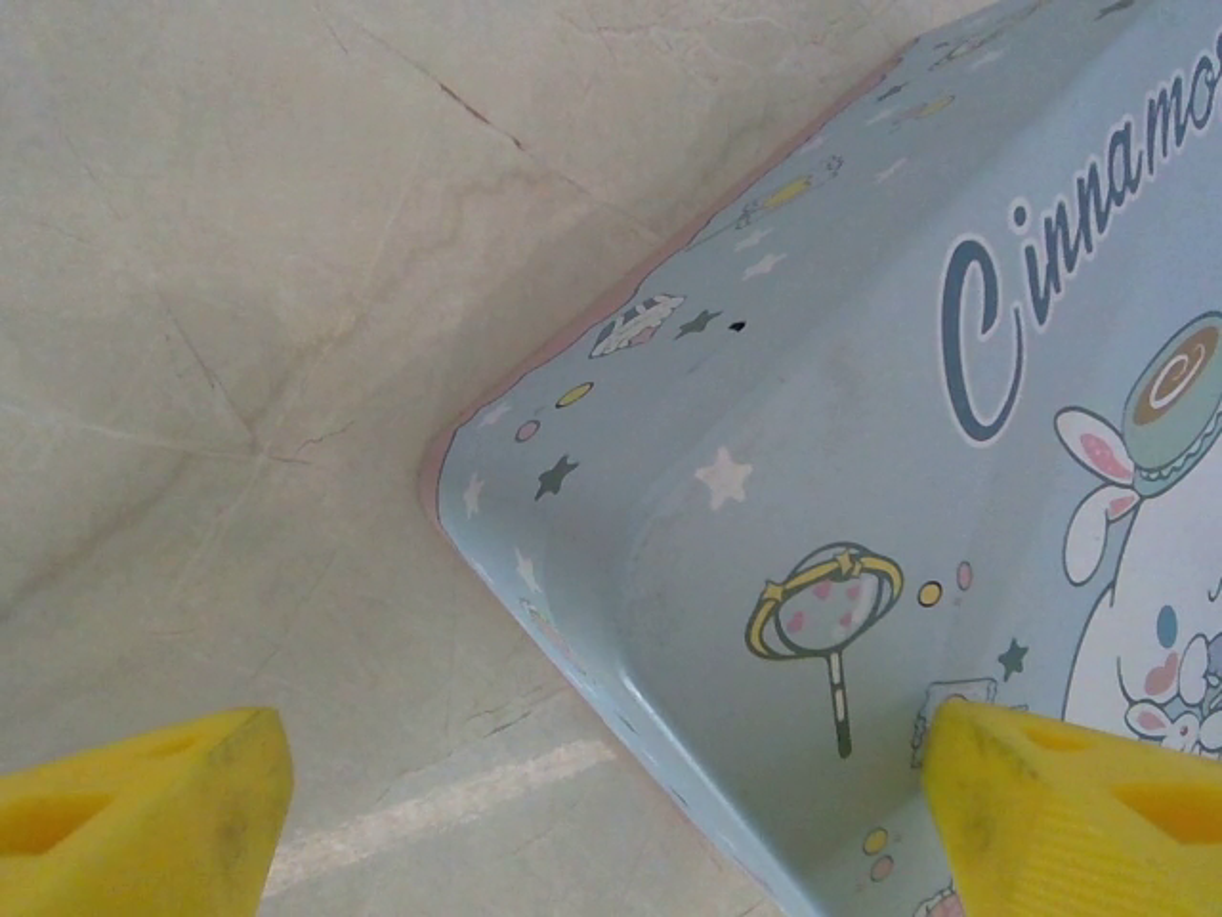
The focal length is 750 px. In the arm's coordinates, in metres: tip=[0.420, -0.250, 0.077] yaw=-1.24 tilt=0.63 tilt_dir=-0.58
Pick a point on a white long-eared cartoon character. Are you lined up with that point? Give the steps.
White long-eared cartoon character: pixel (1148, 663)
Where the gripper would land if it went straight down: (606, 744)
Error right in the picture ≈ 0.086 m
Error up in the picture ≈ 0.000 m
Picture right, in the arm's axes = (cos(yaw), sin(yaw)) = (cos(-1.24), sin(-1.24)) = (0.325, -0.946)
Picture up, in the arm's axes = (-sin(yaw), cos(yaw)) = (0.946, 0.325)
Move = error right × picture right + error up × picture up = 0.086 × (0.325, -0.946) + 0.000 × (0.946, 0.325) = (0.028, -0.081) m
Target = tip + move = (0.420, -0.250) + (0.028, -0.081) = (0.448, -0.331) m
Length of the move = √(0.028² + (-0.081)²) = 0.086 m
Lined up (within 0.02 m)? 0.086 ≥ 0.02, so no
